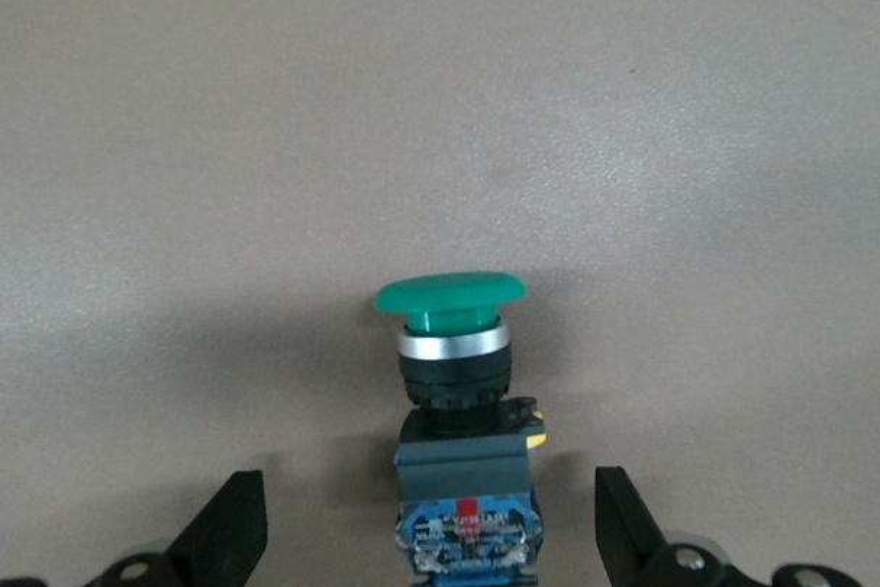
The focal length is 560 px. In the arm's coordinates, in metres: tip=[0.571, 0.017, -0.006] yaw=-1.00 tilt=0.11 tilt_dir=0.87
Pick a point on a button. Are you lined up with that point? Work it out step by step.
Button: pixel (451, 403)
Where the gripper would land: (430, 478)
Offset right in the image ≈ 0.008 m
Offset up in the image ≈ 0.029 m
Image right, in the arm's axes = (cos(yaw), sin(yaw)) = (cos(-1.00), sin(-1.00)) = (0.540, -0.841)
Image up, in the arm's axes = (-sin(yaw), cos(yaw)) = (0.841, 0.540)
Move = offset right × image right + offset up × image up = 0.008 × (0.540, -0.841) + 0.029 × (0.841, 0.540) = (0.029, 0.009) m
New position = tip + move = (0.571, 0.017) + (0.029, 0.009) = (0.600, 0.026) m
Distance to move = √(0.029² + 0.009²) = 0.030 m
Lined up (within 0.02 m)? 0.030 ≥ 0.02, so no
